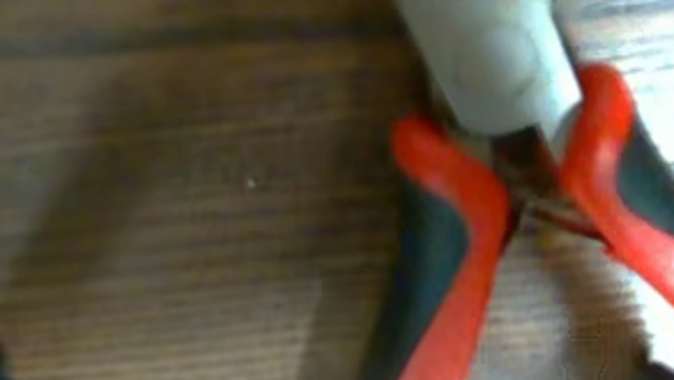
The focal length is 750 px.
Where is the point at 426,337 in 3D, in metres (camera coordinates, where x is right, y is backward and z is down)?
(0.009, -0.082, 0.016)

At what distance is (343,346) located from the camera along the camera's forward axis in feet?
0.321

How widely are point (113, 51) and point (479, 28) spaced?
4.0 cm

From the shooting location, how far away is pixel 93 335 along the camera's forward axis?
9.6 cm

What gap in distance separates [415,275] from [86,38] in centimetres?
4.4

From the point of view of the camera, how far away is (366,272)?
93 millimetres

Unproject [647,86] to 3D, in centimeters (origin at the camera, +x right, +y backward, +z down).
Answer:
(3.5, -8.4, -1.2)

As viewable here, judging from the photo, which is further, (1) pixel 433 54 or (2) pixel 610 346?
(2) pixel 610 346

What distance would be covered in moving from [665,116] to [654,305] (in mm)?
25

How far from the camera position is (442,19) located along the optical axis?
76mm

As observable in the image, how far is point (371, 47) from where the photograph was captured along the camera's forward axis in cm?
8.1

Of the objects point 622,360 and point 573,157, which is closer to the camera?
point 573,157

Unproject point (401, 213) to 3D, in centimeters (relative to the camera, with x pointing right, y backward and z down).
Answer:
(0.7, -8.3, 0.2)

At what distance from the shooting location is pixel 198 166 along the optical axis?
0.285ft

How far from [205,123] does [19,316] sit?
0.036 metres

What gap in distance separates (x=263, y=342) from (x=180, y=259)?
0.016m

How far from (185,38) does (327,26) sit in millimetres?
16

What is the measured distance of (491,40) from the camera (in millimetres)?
76

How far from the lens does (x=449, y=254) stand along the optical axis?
7.9cm

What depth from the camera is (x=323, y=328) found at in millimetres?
97
